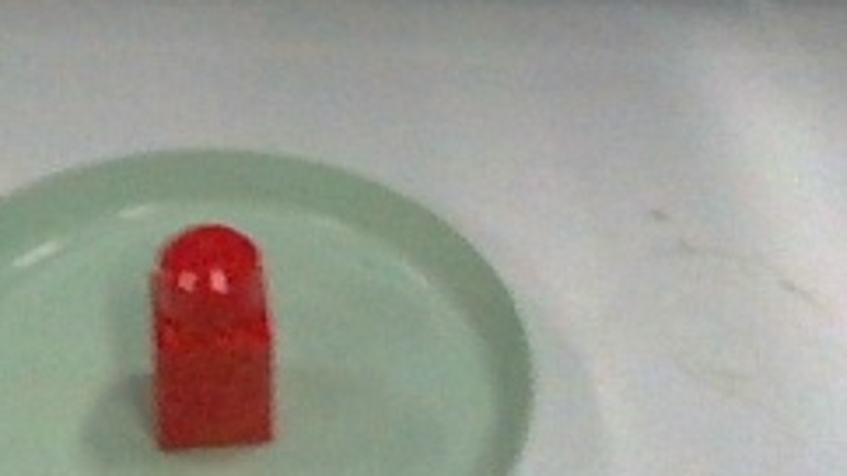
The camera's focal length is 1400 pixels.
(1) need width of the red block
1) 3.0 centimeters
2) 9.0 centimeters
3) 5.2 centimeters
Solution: 1
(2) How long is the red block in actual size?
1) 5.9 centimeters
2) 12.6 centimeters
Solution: 1
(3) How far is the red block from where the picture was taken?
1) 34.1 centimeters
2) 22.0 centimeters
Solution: 1
